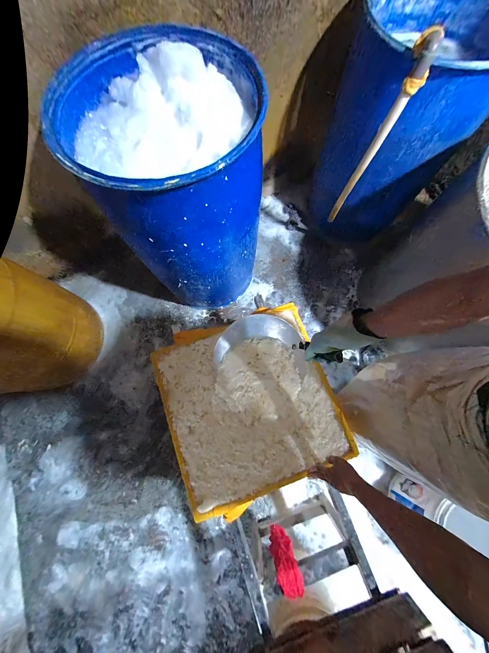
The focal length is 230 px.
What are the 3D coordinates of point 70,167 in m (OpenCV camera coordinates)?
(-0.413, -0.377, 0.539)

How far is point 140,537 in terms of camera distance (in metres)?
1.177

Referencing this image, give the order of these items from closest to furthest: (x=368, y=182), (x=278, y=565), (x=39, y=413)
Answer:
(x=278, y=565) → (x=368, y=182) → (x=39, y=413)

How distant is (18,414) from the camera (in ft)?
4.274

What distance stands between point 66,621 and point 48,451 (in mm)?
773

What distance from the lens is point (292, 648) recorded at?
661mm

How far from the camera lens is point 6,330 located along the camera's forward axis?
2.966 feet

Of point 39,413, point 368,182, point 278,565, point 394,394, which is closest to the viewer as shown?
point 394,394

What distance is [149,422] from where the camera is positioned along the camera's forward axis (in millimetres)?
1279

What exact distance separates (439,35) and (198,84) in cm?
66.2

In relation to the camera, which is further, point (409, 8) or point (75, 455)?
point (75, 455)

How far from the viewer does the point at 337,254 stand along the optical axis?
1.538 meters

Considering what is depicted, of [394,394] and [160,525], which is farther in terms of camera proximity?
[160,525]

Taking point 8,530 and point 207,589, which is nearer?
point 207,589

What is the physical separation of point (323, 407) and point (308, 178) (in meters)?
1.392

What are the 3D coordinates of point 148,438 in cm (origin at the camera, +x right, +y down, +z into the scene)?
(-53.3, 62.2, 126.4)

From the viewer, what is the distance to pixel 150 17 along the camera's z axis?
2.132ft

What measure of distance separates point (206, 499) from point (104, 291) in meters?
1.303

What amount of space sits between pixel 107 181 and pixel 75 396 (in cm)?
128.0

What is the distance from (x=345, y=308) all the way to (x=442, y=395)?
3.228 feet

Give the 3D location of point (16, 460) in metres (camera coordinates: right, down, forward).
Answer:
(-1.241, 0.726, 1.237)

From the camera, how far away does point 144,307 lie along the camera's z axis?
1.438 m

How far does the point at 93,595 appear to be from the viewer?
3.644ft
